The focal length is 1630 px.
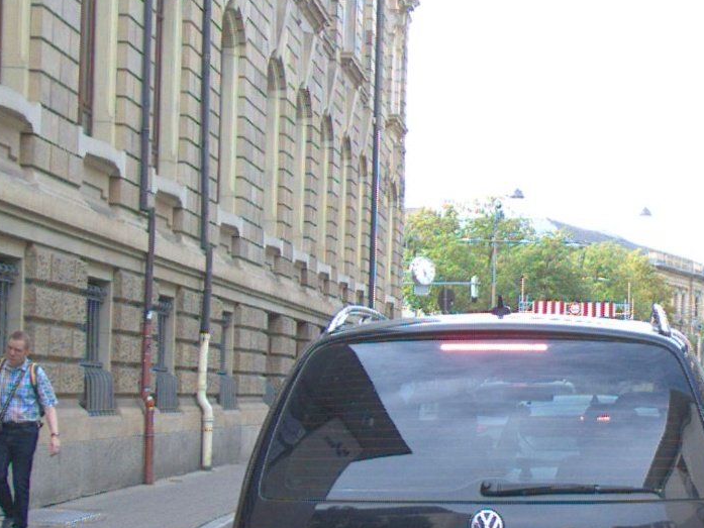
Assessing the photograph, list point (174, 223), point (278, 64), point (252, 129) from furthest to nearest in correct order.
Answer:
1. point (278, 64)
2. point (252, 129)
3. point (174, 223)

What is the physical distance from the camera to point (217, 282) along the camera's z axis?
2718 cm

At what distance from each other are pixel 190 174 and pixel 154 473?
5049 mm

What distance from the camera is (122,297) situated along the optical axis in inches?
853

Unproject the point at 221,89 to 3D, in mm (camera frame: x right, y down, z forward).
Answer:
(-2092, -2721, 27730)

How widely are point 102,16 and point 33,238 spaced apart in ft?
15.8

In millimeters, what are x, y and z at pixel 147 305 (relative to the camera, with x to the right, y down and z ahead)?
(-2716, 554, 22701)

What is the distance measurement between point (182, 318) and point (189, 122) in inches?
112

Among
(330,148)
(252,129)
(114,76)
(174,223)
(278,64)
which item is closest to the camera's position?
(114,76)

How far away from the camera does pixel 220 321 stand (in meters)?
27.7

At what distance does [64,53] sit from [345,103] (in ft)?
76.1

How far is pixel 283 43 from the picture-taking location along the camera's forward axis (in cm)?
3307

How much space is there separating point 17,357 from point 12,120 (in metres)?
3.73

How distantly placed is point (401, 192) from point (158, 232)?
30215 millimetres

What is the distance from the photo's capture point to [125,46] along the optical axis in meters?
22.2

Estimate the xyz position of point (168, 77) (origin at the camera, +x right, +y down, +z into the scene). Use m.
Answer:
(-2.72, -2.66, 25.54)

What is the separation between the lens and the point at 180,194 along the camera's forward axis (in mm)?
24427

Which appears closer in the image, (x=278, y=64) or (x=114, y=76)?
(x=114, y=76)

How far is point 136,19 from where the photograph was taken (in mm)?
22437

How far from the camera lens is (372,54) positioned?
4723 centimetres

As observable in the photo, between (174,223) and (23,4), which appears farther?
(174,223)

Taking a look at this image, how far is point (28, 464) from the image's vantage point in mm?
14824

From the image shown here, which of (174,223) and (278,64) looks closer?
(174,223)
